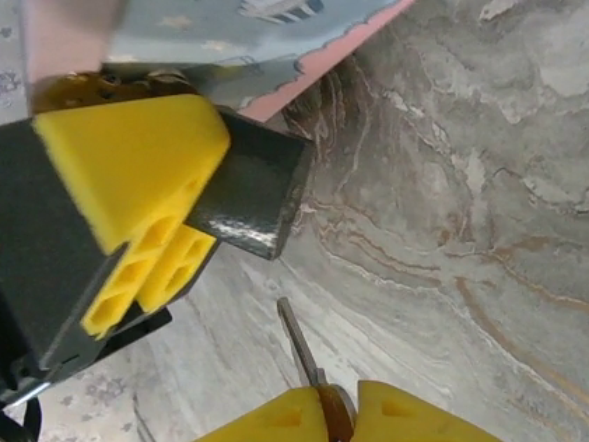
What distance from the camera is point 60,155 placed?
0.122m

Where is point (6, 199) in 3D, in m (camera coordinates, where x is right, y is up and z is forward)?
(-0.066, 0.005, 0.129)

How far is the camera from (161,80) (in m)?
0.136

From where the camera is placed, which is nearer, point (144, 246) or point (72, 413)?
point (144, 246)

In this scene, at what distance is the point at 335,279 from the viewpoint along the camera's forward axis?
0.612 ft

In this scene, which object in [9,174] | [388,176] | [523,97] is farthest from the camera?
[388,176]

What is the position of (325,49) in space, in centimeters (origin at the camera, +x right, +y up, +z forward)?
(0.7, 4.1, 12.9)

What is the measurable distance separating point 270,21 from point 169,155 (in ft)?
0.125

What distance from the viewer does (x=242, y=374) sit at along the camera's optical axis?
11.71 inches

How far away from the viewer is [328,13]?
4.45 inches

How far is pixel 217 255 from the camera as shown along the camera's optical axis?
0.301 meters

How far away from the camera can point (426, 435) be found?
72mm

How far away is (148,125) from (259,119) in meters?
0.053

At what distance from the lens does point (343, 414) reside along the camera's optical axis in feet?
0.261

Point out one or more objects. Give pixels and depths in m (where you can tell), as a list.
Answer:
- key [298,347]
- padlock [248,200]: 0.137 m

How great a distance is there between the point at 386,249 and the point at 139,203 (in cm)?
7.0

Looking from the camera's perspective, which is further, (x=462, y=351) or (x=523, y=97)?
(x=462, y=351)

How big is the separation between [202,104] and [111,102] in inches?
0.89
